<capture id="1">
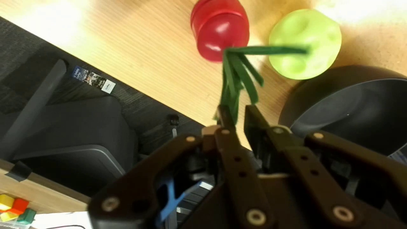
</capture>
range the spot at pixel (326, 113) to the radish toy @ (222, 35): 21.8 centimeters
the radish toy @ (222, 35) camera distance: 18.9 centimeters
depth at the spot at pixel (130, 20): 22.9 centimeters
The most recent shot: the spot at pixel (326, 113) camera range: 32.7 centimeters
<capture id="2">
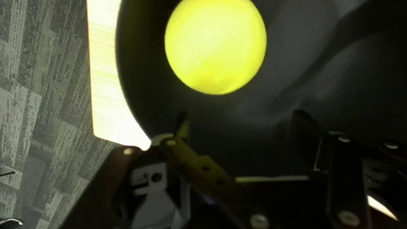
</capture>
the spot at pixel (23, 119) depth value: 149.9 centimeters
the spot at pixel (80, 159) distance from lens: 163.8 centimeters
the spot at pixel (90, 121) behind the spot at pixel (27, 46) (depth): 21.0 centimeters
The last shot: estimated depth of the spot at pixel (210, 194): 8.0 centimeters
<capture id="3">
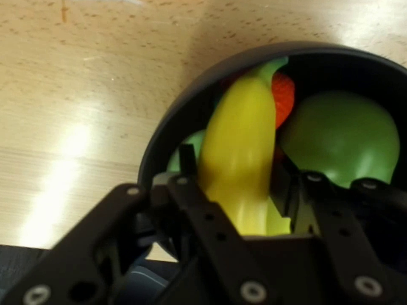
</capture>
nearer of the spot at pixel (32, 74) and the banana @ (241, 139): the banana @ (241, 139)
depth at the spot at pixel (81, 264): 8.0 centimeters
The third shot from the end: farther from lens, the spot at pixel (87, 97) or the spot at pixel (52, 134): the spot at pixel (87, 97)
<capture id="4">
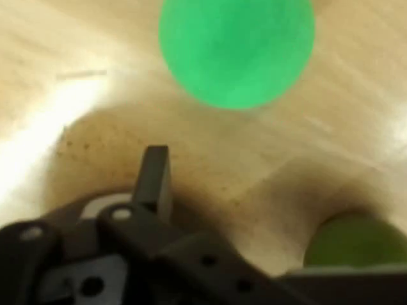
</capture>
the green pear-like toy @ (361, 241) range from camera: 22.8 centimeters
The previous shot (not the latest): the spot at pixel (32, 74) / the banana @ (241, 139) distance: 14.3 centimeters
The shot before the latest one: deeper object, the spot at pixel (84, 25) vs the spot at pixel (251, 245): the spot at pixel (84, 25)
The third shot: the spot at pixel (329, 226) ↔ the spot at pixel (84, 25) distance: 16.6 centimeters
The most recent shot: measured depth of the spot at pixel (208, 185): 26.2 centimeters
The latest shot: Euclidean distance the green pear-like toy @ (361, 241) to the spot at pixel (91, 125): 14.9 centimeters
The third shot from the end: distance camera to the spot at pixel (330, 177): 8.7 centimeters
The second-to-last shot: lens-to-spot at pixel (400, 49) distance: 19.4 centimeters
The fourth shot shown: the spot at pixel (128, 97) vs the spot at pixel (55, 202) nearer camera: the spot at pixel (128, 97)
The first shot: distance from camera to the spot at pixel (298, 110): 25.5 centimeters
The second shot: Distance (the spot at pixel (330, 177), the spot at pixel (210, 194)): 4.4 centimeters
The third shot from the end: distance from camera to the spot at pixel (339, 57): 16.0 centimeters
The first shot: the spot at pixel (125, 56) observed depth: 25.3 centimeters
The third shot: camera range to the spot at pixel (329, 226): 9.2 centimeters
